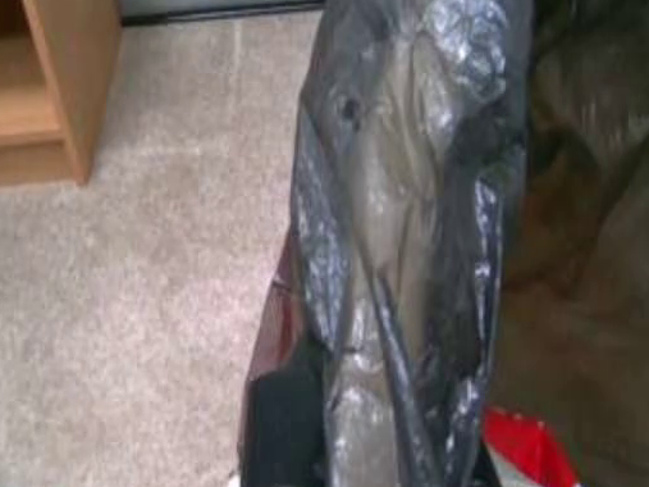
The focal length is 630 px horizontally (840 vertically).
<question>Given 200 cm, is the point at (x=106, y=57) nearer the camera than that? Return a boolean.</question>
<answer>true</answer>
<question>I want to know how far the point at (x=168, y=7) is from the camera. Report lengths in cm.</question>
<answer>111.7 cm</answer>
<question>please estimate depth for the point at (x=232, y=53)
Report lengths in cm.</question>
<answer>106.8 cm</answer>
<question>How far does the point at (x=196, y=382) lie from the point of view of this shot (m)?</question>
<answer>0.685 m</answer>
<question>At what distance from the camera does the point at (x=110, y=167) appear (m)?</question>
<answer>0.903 m</answer>
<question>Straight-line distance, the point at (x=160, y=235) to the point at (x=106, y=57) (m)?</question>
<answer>0.305 m</answer>
